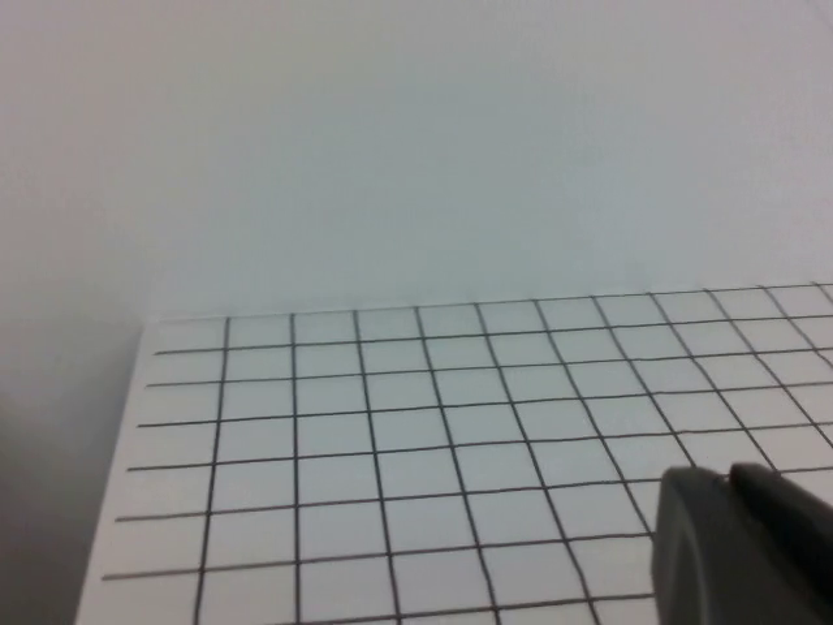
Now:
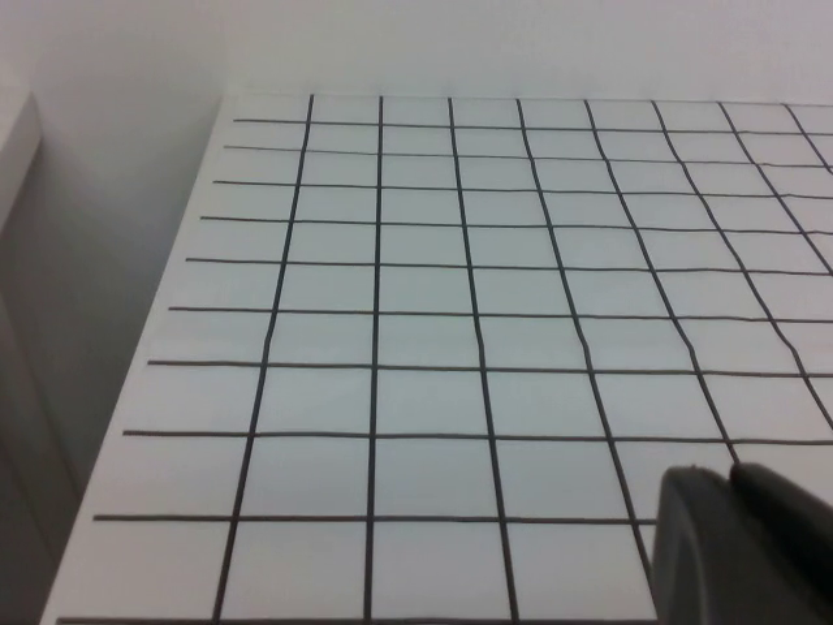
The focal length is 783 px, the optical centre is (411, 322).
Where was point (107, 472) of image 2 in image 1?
out of view
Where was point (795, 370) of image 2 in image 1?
hidden
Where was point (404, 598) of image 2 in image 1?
out of view
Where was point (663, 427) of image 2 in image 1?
out of view
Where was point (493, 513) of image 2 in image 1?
out of view
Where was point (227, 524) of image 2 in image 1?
out of view
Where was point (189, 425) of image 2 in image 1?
out of view
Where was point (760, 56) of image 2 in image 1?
[630, 246]
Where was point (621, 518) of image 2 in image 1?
out of view
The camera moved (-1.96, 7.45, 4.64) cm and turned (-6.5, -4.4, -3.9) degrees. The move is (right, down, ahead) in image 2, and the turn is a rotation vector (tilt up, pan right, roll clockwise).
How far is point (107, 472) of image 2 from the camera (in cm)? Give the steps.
Match in image 1: out of view, so can't triangulate
Estimated depth ≈ 34.0 cm
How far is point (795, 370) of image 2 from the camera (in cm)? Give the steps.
Match in image 1: hidden, so can't triangulate
Estimated depth ≈ 42.3 cm
